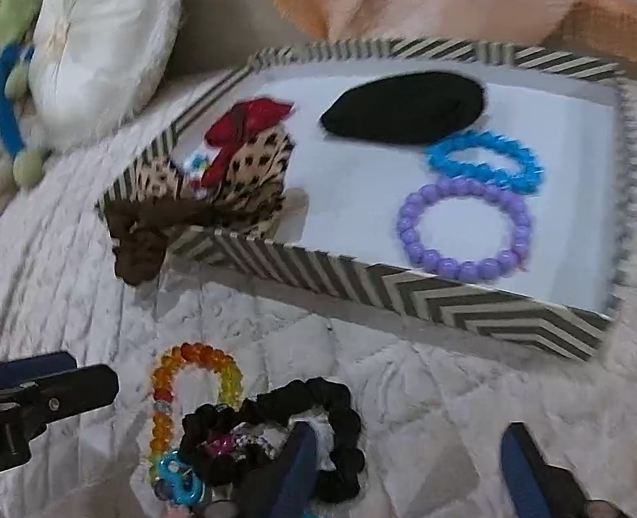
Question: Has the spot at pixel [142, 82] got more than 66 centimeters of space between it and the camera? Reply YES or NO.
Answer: NO

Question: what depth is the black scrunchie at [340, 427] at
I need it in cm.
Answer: Somewhere near 13.9 centimeters.

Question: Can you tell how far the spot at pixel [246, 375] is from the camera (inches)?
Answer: About 7.1 inches.

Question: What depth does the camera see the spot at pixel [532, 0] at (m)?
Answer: The depth is 0.255 meters.

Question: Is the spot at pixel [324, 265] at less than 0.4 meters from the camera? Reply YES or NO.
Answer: YES

